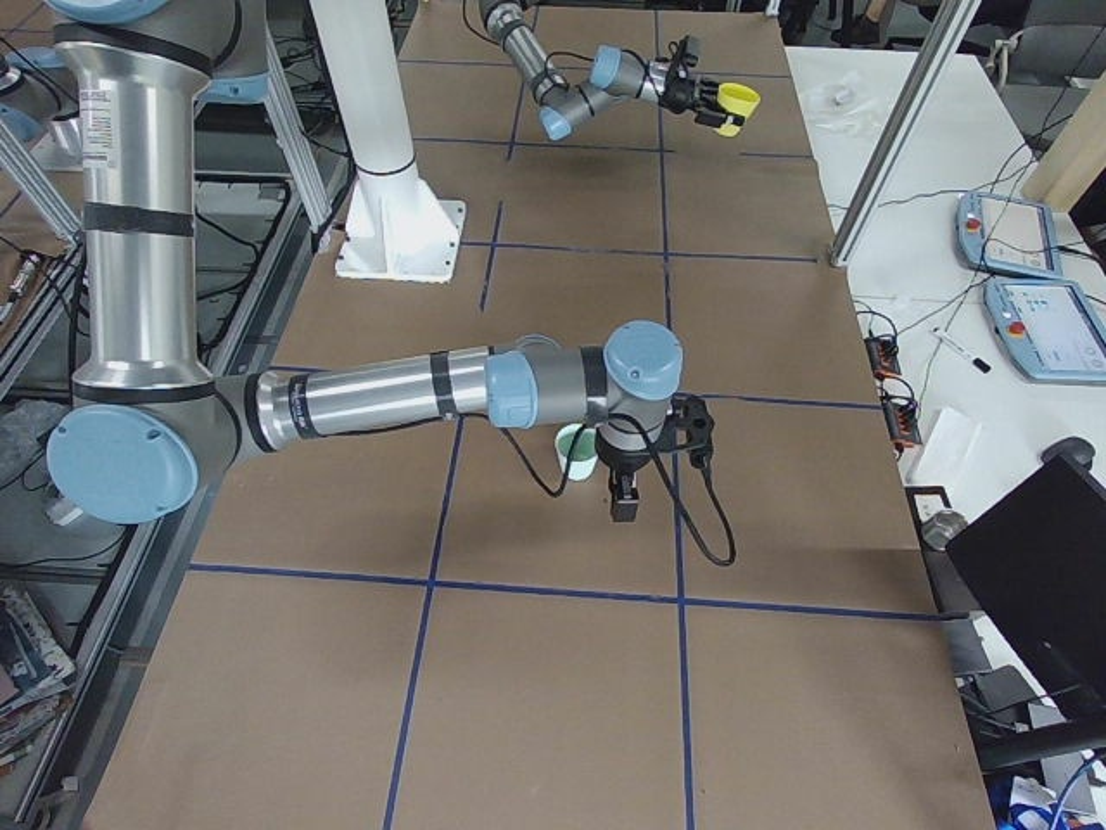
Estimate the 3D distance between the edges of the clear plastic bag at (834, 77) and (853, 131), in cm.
21.2
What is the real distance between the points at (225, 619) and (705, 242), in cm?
122.7
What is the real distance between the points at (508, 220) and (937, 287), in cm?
105.7
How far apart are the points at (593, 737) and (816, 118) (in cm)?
186.9
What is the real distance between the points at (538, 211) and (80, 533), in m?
1.609
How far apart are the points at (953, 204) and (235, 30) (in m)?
1.777
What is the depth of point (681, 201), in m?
1.574
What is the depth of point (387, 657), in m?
0.958
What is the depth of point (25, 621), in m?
1.606
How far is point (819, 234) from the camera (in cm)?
150.1
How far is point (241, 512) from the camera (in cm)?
109.2
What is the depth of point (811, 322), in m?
1.348
